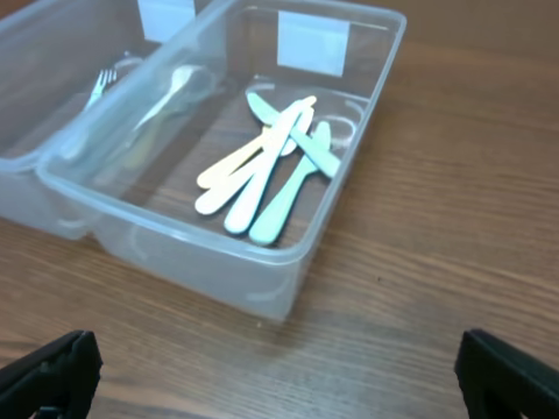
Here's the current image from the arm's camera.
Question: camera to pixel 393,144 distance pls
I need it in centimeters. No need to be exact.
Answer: It's about 40 cm away.

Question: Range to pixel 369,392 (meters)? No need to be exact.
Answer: Around 0.24 m.

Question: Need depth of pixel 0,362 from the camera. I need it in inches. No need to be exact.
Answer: The camera is 10 in from pixel 0,362.

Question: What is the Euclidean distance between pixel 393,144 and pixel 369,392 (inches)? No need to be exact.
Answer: Just about 10 in.

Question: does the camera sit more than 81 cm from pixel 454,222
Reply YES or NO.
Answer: NO

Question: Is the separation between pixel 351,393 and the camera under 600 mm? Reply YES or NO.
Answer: YES

